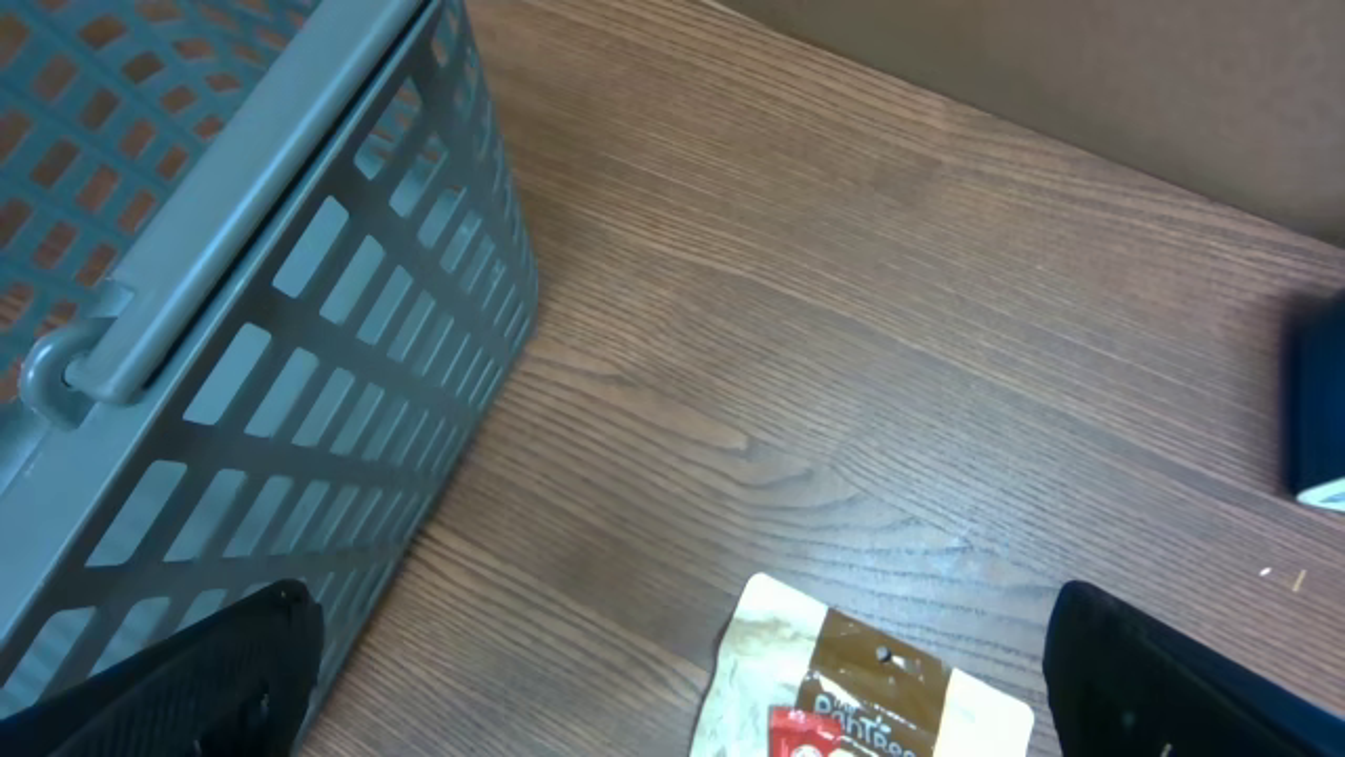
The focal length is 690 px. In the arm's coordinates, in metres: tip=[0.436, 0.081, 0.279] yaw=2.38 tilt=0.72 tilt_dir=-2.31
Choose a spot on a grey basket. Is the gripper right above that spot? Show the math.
Grey basket: pixel (259, 387)
Where the gripper would land: (684, 581)
Gap right in the image: about -0.103 m
Gap up in the image: about 0.048 m
Image right, in the arm's axes = (cos(yaw), sin(yaw)) = (cos(2.38), sin(2.38)) = (-0.724, 0.690)
Image up, in the arm's axes = (-sin(yaw), cos(yaw)) = (-0.690, -0.724)
Move = gap right * image right + gap up * image up = -0.103 * (-0.724, 0.690) + 0.048 * (-0.690, -0.724) = (0.041, -0.106) m
Target = tip + move = (0.436, 0.081) + (0.041, -0.106) = (0.477, -0.025) m
Distance to move = sqrt(0.041^2 + (-0.106)^2) = 0.114 m
Lined up (within 0.02 m)? 0.114 >= 0.02, so no
